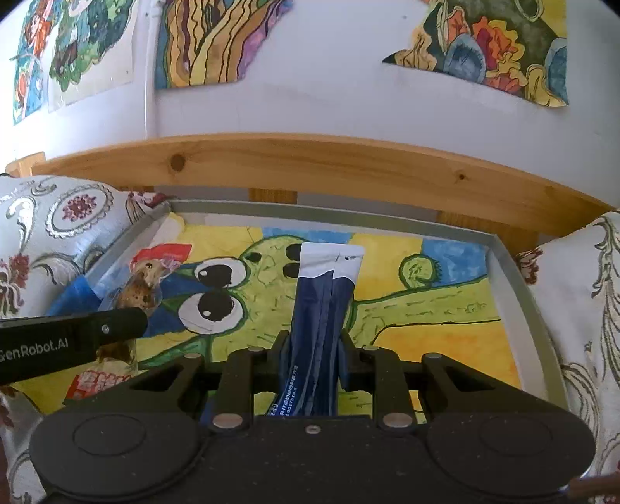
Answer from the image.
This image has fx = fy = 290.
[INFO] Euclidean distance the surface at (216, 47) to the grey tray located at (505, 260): 390 mm
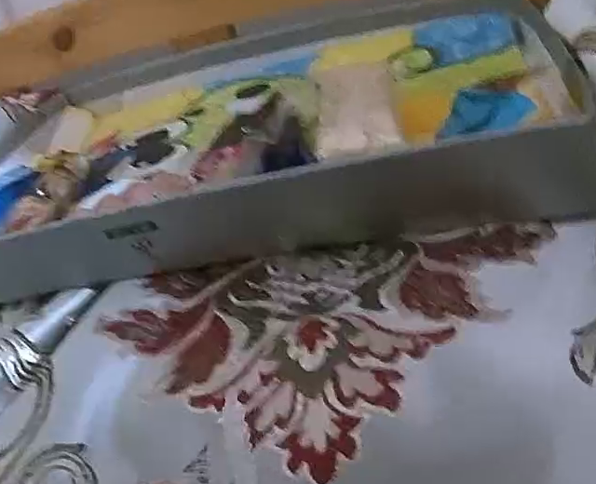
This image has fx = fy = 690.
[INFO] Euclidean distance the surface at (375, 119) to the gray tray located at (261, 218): 64 mm
